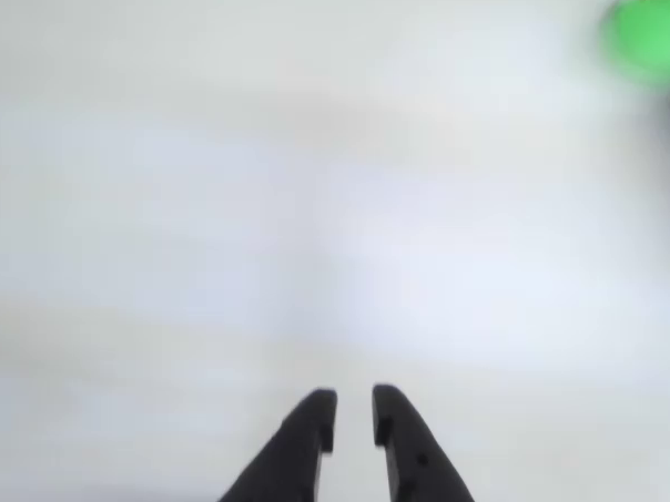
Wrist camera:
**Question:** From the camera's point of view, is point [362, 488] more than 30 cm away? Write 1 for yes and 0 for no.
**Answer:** 0

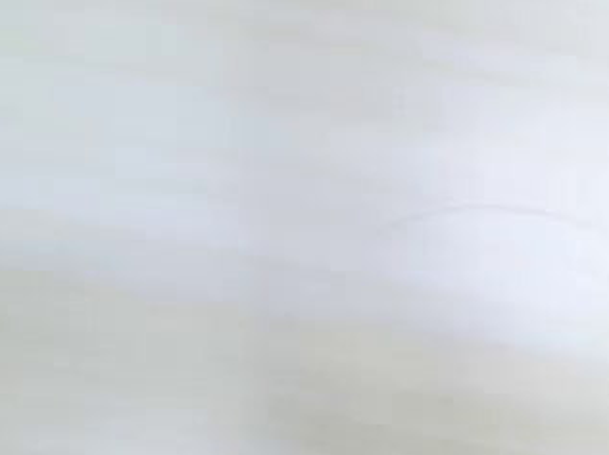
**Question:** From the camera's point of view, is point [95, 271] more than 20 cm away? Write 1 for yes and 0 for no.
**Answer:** 0

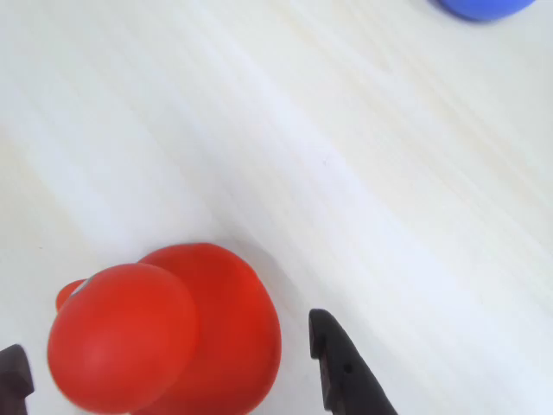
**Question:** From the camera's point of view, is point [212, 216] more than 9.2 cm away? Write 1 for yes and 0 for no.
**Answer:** 1

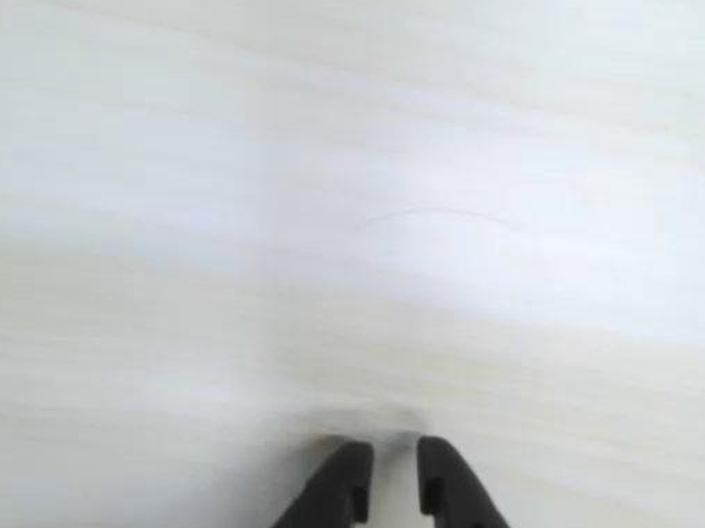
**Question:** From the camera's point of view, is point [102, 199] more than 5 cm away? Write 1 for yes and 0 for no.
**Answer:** 1

